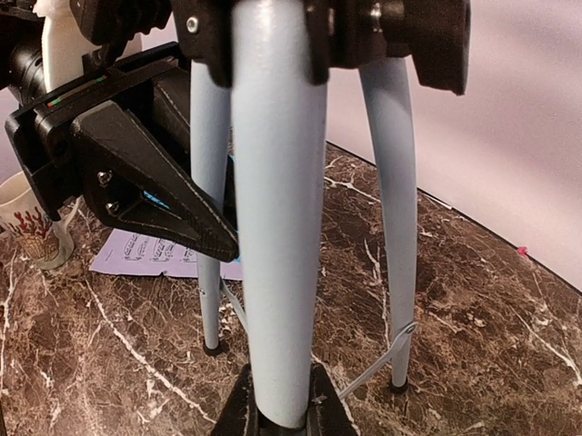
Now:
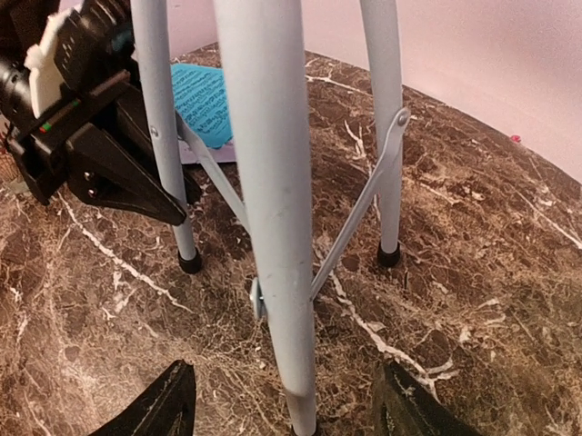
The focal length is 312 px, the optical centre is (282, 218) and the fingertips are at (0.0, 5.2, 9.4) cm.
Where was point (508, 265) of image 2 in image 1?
[498, 390]
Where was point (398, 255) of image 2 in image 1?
[405, 388]
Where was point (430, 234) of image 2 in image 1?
[432, 365]
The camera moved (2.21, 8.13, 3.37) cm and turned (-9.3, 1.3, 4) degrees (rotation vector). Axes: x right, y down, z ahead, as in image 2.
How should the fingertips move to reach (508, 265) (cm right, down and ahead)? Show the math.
Same point in image 1: (498, 390)
Lens distortion: too large to triangulate
Depth by eye ≈ 23.9 cm
Right of the camera ≈ 21.4 cm
Down from the camera ≈ 4.4 cm
From the fingertips = (right, down, depth) - fingertips = (21.4, 4.4, 23.9) - (0.0, 5.2, 9.4) = (21.4, -0.8, 14.5) cm
Is that point where the fingertips would close? no
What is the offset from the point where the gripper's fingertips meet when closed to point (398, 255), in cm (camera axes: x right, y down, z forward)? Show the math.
Same point in image 1: (405, 388)
Lens distortion: too large to triangulate
Depth by eye ≈ 25.0 cm
Right of the camera ≈ 9.8 cm
Down from the camera ≈ 3.1 cm
From the fingertips = (right, down, depth) - fingertips = (9.8, 3.1, 25.0) - (0.0, 5.2, 9.4) = (9.8, -2.1, 15.6) cm
Is that point where the fingertips would close? no
